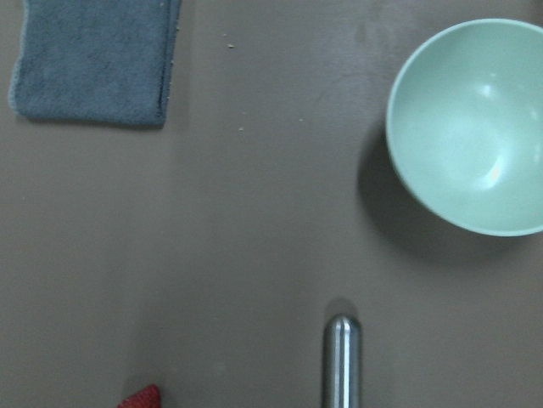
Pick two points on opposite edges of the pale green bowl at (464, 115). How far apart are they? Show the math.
Physical size ≈ 12.7 cm
Opposite edges: (464, 23), (464, 228)
Size in pixels = 228 − 23 = 205 px
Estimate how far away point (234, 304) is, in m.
0.294
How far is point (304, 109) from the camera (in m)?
0.303
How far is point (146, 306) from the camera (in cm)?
29.9
